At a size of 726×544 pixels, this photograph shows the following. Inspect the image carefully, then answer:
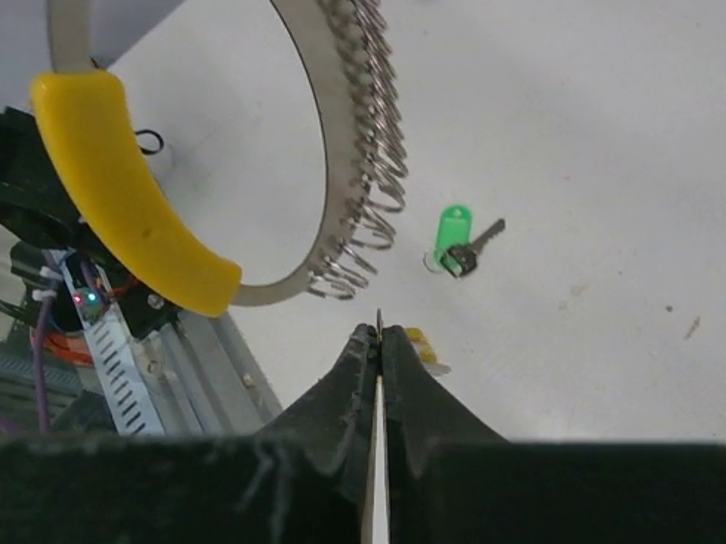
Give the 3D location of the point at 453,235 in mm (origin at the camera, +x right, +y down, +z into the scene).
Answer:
(63, -25, 401)

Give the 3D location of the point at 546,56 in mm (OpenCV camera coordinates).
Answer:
(140, -164, 430)

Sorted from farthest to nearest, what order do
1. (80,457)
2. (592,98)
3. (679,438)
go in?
1. (592,98)
2. (679,438)
3. (80,457)

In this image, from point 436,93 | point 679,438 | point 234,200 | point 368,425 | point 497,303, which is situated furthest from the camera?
point 234,200

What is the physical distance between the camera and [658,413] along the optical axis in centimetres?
31.0

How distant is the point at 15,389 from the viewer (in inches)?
39.26

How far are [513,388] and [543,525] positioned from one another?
332 millimetres

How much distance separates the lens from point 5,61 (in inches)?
26.33

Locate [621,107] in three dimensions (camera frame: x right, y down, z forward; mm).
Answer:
(180, -114, 389)

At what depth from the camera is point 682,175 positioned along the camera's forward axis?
0.35 metres

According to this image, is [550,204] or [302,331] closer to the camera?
[550,204]

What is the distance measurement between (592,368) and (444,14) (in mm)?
326

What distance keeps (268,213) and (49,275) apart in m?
0.24

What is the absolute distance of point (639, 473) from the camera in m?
0.03

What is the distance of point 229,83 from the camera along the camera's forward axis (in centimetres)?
56.7

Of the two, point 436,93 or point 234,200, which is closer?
point 436,93

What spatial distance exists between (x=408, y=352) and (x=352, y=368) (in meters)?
0.02

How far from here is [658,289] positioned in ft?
1.10

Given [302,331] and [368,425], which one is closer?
[368,425]

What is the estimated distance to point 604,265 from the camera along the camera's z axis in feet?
1.16

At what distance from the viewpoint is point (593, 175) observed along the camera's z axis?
37.8 centimetres

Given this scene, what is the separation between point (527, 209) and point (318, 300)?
164mm

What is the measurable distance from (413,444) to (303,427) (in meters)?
0.02
